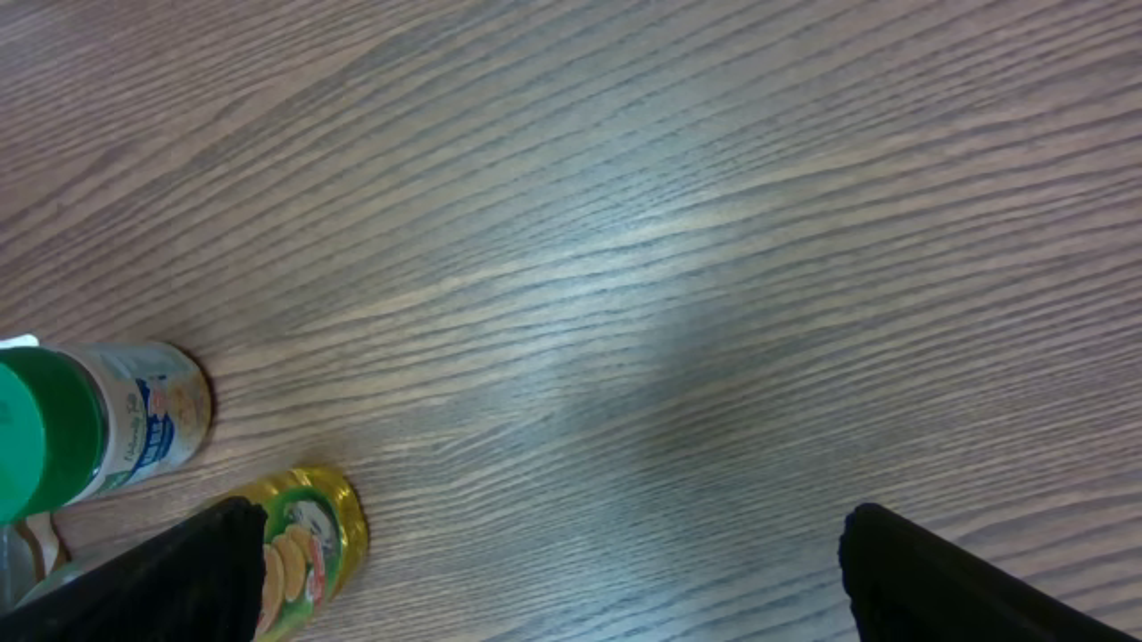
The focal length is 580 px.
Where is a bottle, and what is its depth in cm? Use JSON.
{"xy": [104, 402], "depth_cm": 23.0}
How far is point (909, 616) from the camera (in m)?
0.079
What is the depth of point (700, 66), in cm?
25.5
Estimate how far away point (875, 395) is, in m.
0.246
